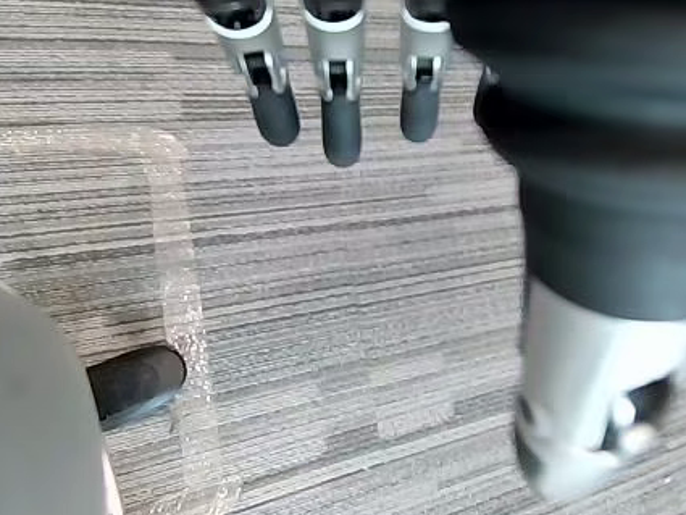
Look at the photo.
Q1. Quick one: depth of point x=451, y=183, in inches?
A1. approximately 27.7 inches

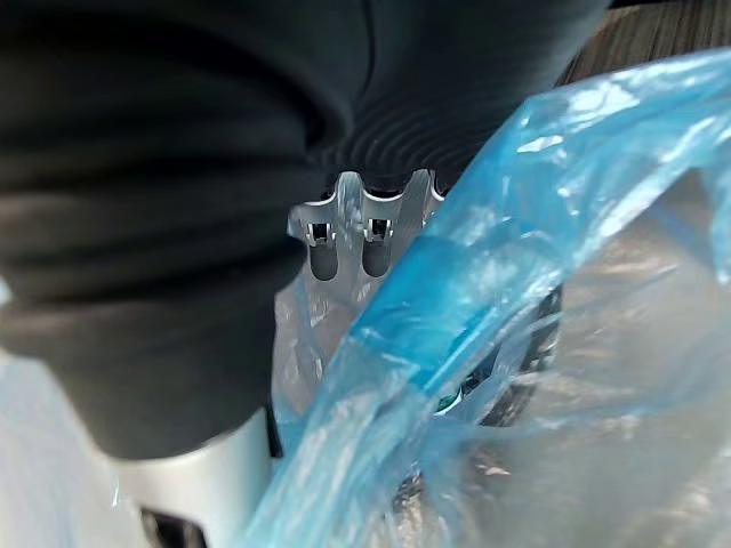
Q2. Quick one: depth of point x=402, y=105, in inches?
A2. approximately 2.5 inches

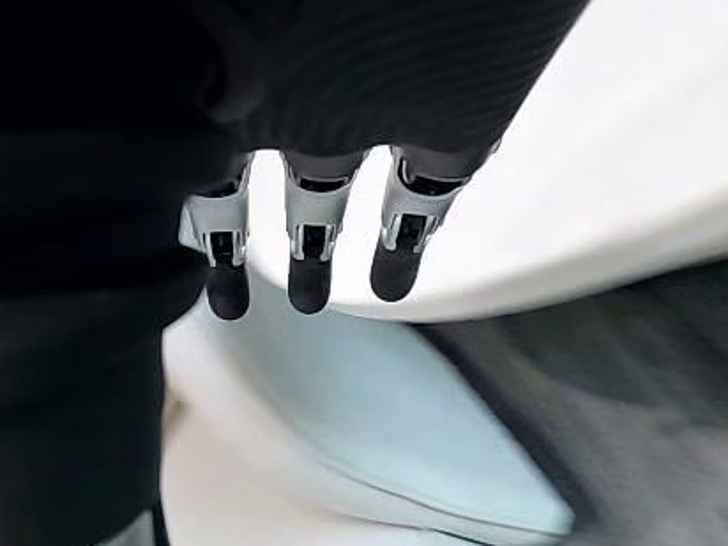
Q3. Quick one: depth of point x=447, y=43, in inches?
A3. approximately 2.6 inches

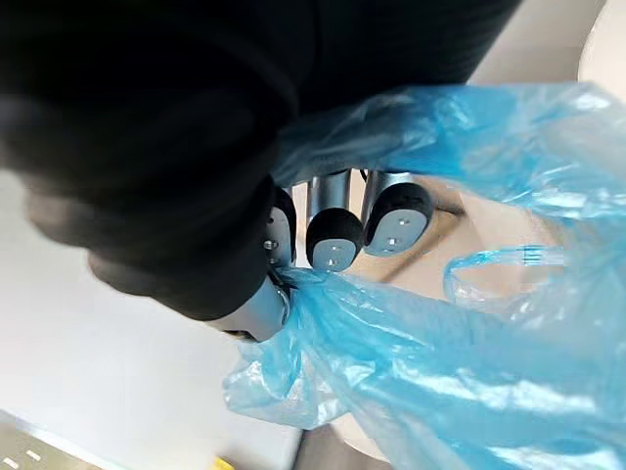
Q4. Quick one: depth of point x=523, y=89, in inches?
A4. approximately 3.5 inches

